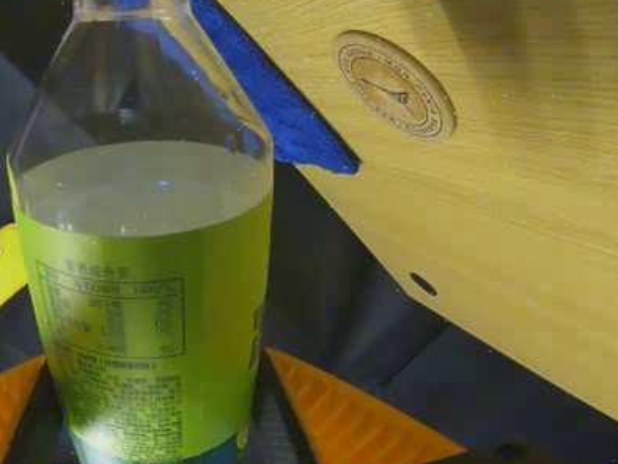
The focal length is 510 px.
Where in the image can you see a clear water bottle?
[145, 268]

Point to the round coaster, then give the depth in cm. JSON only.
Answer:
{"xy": [395, 84], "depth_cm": 31.6}

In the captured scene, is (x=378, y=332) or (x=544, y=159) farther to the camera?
(x=378, y=332)

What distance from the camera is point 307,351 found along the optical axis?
2.797ft

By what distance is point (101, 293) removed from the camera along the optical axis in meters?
0.09

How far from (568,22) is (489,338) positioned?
0.62 metres

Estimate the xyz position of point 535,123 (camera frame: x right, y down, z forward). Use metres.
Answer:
(0.124, -0.057, 0.244)

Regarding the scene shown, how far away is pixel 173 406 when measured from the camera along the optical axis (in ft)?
0.34

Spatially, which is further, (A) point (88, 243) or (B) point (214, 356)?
(B) point (214, 356)

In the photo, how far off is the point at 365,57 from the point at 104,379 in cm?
28.0

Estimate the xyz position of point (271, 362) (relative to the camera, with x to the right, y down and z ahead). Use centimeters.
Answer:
(-0.9, 4.2, 13.8)

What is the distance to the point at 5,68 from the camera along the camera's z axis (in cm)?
47.0

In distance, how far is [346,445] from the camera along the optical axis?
0.331 feet

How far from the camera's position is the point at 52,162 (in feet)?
0.27

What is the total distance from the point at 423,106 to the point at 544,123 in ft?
0.32

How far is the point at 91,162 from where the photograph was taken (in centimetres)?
8.1

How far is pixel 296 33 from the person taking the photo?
345 millimetres

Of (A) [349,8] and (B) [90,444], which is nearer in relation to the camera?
(B) [90,444]

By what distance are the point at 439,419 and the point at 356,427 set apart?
3.006 feet
